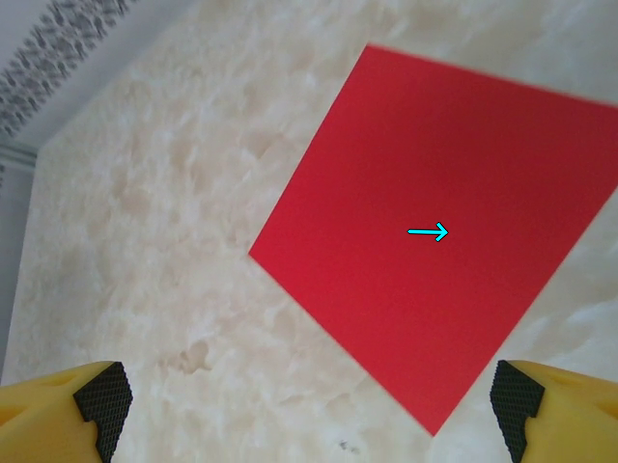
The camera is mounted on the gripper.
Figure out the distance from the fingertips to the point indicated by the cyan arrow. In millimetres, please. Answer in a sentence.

The point indicated by the cyan arrow lies roughly 155mm from the fingertips.

